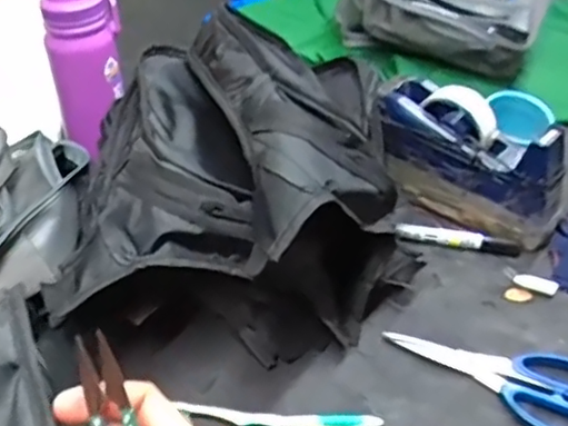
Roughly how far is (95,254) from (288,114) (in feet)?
0.627

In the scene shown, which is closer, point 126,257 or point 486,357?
point 126,257

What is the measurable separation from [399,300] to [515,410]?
0.138 m

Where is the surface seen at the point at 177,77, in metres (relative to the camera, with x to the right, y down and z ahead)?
(-0.106, -0.135, 0.654)

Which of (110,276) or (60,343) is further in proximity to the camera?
(60,343)

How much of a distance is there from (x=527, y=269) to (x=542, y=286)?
0.029m

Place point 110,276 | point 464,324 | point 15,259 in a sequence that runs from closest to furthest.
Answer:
1. point 110,276
2. point 15,259
3. point 464,324

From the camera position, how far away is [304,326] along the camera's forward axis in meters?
0.577

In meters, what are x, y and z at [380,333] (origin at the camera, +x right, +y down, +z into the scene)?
(0.086, 0.108, 0.611)

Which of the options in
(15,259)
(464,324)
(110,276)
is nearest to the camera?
(110,276)

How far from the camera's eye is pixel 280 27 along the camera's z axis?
3.696 feet

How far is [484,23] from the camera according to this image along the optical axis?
2.875 ft

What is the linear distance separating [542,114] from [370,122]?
0.187 metres

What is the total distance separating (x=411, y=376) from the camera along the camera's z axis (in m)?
0.583

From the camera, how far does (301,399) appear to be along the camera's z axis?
21.96 inches

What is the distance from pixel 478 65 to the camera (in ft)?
2.878

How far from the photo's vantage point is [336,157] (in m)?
0.534

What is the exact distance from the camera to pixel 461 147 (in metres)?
0.694

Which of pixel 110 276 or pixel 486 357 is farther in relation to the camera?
pixel 486 357

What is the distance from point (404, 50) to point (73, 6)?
45.3cm

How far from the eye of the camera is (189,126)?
23.67 inches

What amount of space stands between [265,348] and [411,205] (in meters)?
0.261

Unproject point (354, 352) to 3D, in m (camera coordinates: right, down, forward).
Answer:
(0.061, 0.123, 0.601)
